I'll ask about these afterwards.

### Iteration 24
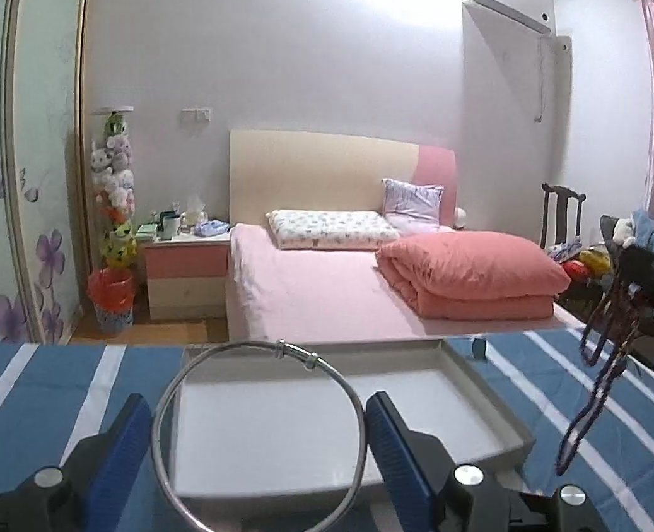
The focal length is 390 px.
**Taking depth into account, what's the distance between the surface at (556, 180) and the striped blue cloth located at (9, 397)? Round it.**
Roughly 3.6 m

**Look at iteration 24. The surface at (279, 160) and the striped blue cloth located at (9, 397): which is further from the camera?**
The surface at (279, 160)


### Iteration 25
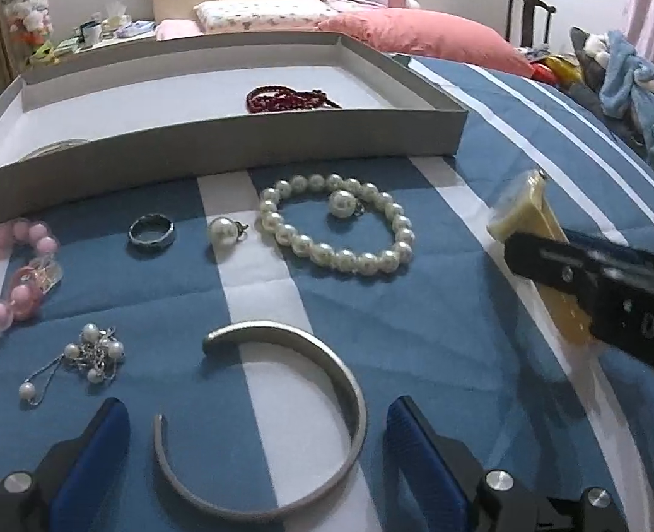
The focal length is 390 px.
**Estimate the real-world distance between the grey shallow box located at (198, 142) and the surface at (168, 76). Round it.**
Roughly 0.2 m


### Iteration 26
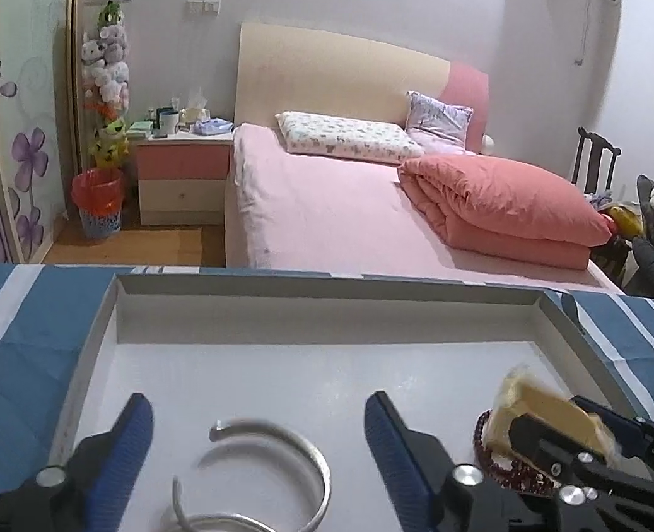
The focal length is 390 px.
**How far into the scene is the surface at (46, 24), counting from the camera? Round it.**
Roughly 1.1 m

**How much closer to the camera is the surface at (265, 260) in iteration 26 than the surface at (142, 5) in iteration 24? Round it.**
0.8 m

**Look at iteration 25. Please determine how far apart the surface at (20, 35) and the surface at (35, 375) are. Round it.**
Roughly 2.2 m

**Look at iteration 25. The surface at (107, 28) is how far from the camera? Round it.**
Roughly 1.5 m

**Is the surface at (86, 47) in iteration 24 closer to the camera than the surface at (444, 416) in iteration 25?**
No

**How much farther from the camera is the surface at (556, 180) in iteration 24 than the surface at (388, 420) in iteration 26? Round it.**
2.8 m

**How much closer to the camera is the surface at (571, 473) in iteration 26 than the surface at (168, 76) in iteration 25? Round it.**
0.2 m

